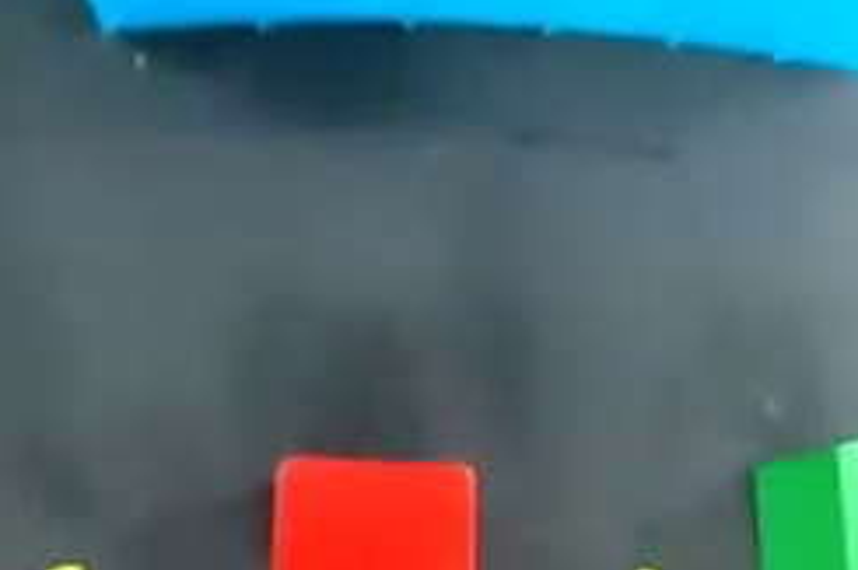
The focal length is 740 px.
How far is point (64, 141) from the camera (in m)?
0.150
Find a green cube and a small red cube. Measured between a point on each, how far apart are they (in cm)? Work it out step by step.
Green cube: pixel (852, 519), depth ≈ 10.9 cm
Small red cube: pixel (369, 536), depth ≈ 10.4 cm
Difference across the image ≈ 8.9 cm
Depth difference = 10.9 − 10.4 = 0.5 cm
Total distance = √(difference across the image² + depth difference²) = √(8.9² + 0.5²) = 8.9 cm
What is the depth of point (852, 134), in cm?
17.0
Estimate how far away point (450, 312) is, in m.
0.145
